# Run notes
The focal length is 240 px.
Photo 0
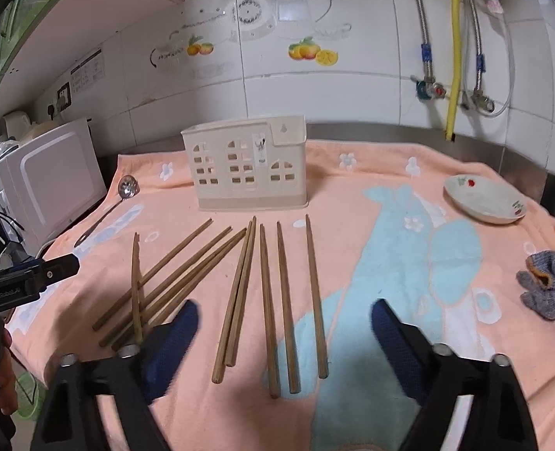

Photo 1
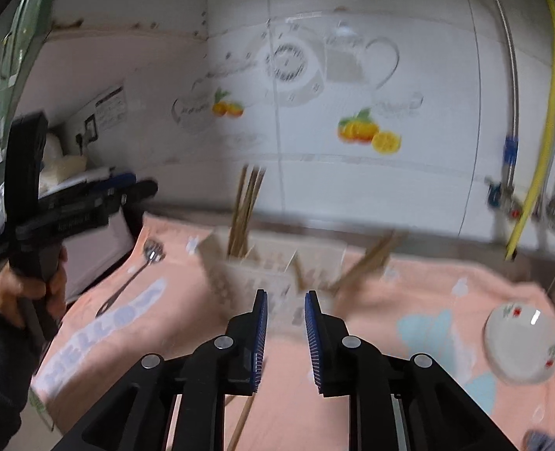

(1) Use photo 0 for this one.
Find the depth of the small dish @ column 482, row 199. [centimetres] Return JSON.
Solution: {"result_cm": 34.3}
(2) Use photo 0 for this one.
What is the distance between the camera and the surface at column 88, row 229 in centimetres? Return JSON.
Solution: {"result_cm": 40.8}
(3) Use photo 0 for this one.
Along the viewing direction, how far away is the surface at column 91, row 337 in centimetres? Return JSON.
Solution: {"result_cm": 18.5}
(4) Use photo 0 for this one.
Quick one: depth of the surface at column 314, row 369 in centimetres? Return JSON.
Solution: {"result_cm": 16.1}
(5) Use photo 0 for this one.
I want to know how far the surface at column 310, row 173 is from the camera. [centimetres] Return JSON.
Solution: {"result_cm": 49.1}
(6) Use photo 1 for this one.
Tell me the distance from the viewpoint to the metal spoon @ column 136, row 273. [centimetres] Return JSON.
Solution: {"result_cm": 50.2}
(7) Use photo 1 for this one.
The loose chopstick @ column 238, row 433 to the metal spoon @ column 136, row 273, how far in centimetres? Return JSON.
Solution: {"result_cm": 44.1}
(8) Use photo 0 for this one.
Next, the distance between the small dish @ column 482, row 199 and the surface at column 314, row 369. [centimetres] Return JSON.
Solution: {"result_cm": 45.2}
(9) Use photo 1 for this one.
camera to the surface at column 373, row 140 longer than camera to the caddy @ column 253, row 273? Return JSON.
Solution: {"result": true}
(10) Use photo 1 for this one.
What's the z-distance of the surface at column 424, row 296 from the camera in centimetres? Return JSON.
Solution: {"result_cm": 36.4}
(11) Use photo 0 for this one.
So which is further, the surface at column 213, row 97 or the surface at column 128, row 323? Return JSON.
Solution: {"result": "surface at column 213, row 97"}
